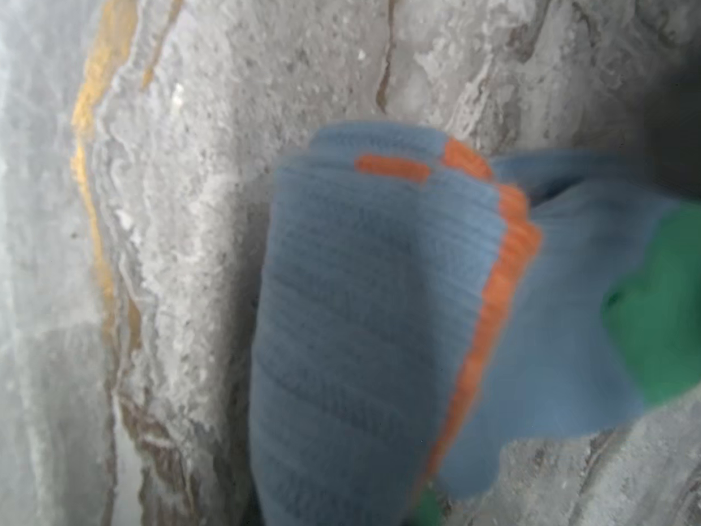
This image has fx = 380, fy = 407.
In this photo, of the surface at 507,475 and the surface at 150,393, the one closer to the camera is the surface at 150,393.
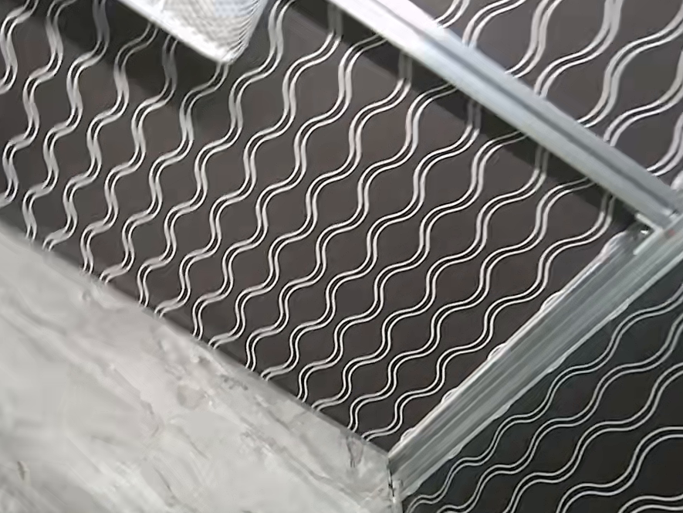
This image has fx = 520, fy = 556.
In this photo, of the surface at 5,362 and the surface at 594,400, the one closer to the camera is the surface at 5,362.
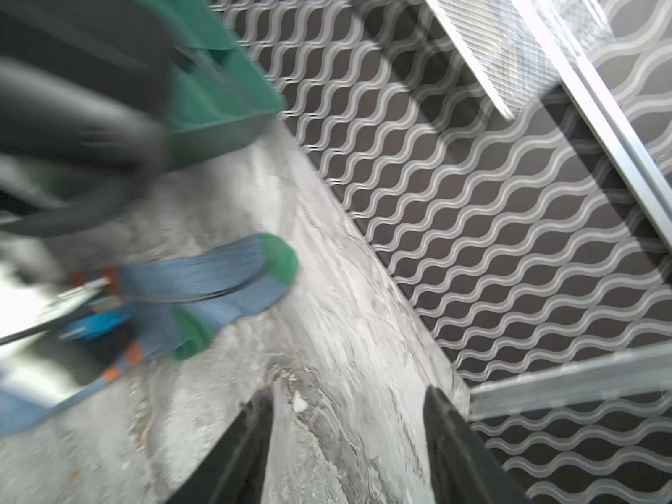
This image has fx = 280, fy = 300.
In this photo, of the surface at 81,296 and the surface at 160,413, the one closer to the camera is the surface at 81,296.
